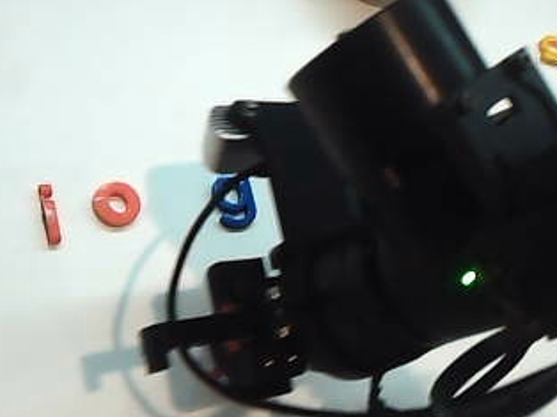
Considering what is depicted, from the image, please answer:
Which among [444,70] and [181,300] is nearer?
[444,70]

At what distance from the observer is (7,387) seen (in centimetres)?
39.5

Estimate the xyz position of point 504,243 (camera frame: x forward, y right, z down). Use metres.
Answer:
(0.219, 0.063, 0.010)

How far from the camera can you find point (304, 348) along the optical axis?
330mm

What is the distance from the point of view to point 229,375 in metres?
0.33

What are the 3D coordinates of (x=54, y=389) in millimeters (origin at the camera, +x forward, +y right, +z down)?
(401, -108, 88)

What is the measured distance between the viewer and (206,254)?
45.4 cm

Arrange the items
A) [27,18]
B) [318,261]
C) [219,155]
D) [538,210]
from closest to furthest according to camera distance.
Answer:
[538,210], [318,261], [219,155], [27,18]

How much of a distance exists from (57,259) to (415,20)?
0.839 ft

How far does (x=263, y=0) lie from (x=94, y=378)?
0.872ft

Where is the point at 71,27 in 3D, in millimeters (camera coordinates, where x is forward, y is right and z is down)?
(478, -117, -103)

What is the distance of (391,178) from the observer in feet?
0.81

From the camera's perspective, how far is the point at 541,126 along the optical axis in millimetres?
240

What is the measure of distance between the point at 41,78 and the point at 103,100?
34mm

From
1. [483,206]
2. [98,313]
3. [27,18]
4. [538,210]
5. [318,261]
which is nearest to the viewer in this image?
[538,210]

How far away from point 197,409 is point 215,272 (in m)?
0.11

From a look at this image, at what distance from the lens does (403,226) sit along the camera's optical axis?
0.828 feet

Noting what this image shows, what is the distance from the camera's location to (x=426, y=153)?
23.9cm

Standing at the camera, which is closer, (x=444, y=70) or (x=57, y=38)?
(x=444, y=70)

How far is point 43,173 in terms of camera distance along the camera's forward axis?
0.44m

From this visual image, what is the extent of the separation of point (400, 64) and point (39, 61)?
284 millimetres

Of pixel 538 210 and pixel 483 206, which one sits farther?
pixel 483 206

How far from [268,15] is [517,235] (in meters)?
0.35
